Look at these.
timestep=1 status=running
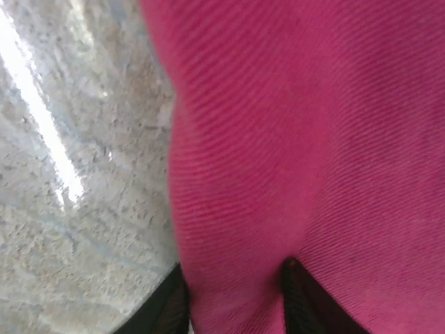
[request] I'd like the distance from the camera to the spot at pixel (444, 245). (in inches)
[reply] 3.9
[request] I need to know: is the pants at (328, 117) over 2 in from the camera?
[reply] yes
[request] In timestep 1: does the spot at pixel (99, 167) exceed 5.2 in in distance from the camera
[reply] no
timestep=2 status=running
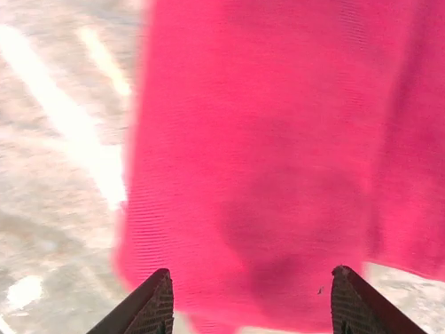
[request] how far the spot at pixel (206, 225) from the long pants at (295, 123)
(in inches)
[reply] 1.8
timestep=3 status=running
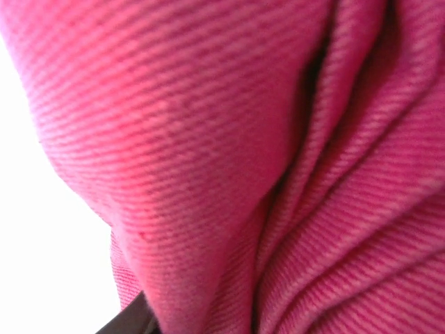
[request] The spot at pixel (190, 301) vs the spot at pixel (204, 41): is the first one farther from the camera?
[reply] yes
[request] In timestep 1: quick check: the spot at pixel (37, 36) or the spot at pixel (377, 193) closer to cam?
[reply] spot at pixel (37, 36)
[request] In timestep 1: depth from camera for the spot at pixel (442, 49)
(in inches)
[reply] 2.7
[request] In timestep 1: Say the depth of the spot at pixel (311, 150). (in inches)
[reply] 3.0
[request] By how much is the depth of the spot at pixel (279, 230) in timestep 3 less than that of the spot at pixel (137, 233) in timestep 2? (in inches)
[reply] 1.9
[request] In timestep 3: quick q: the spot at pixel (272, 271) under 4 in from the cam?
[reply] yes
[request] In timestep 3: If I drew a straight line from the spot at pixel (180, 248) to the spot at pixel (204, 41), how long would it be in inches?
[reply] 1.7
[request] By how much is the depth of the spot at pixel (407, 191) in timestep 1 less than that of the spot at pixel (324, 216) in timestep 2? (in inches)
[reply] 1.4
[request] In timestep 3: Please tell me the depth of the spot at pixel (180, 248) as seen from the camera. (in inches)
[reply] 2.4
